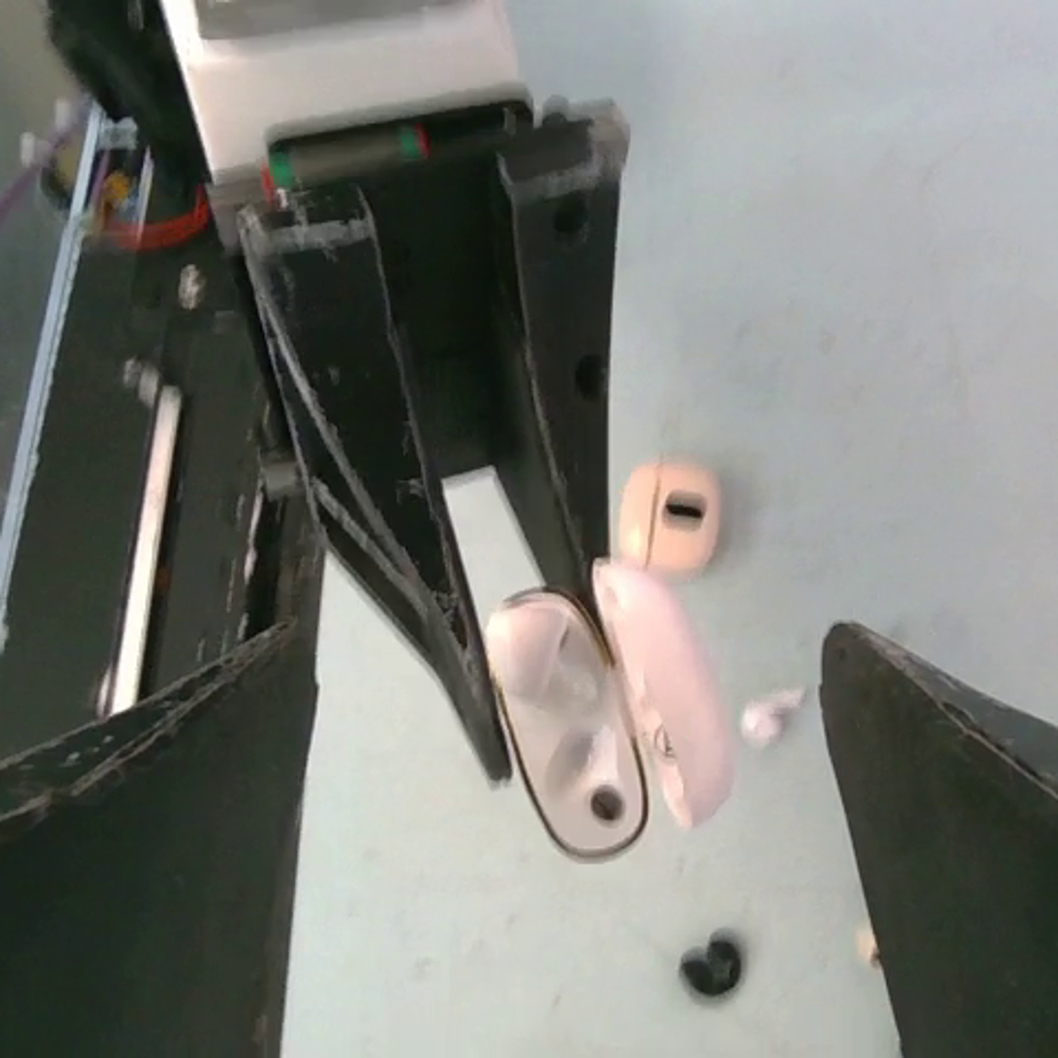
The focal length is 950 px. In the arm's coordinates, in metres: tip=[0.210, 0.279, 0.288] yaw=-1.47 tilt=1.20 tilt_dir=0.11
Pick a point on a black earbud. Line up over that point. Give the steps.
Black earbud: at (713, 964)
Where the gripper would land: (574, 680)
Gap right in the picture ≈ 0.043 m
Gap up in the picture ≈ -0.077 m
Picture right, in the arm's axes = (cos(yaw), sin(yaw)) = (cos(-1.47), sin(-1.47)) = (0.101, -0.995)
Picture up, in the arm's axes = (-sin(yaw), cos(yaw)) = (0.995, 0.101)
Move = gap right * picture right + gap up * picture up = 0.043 * (0.101, -0.995) + (-0.077) * (0.995, 0.101) = (-0.072, -0.051) m
New position = tip + move = (0.210, 0.279) + (-0.072, -0.051) = (0.138, 0.228) m
Distance to move = sqrt((-0.072)^2 + (-0.051)^2) = 0.088 m
Lined up before moving (within 0.02 m)? 0.088 >= 0.02, so no
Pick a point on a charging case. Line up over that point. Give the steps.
Charging case: at (609, 693)
Where the gripper would land: (574, 680)
Gap right in the picture ≈ 0.007 m
Gap up in the picture ≈ -0.002 m
Picture right, in the arm's axes = (cos(yaw), sin(yaw)) = (cos(-1.47), sin(-1.47)) = (0.101, -0.995)
Picture up, in the arm's axes = (-sin(yaw), cos(yaw)) = (0.995, 0.101)
Move = gap right * picture right + gap up * picture up = 0.007 * (0.101, -0.995) + (-0.002) * (0.995, 0.101) = (-0.001, -0.007) m
New position = tip + move = (0.210, 0.279) + (-0.001, -0.007) = (0.209, 0.272) m
Distance to move = sqrt((-0.001)^2 + (-0.007)^2) = 0.007 m
Lined up before moving (within 0.02 m)? 0.007 < 0.02, so yes
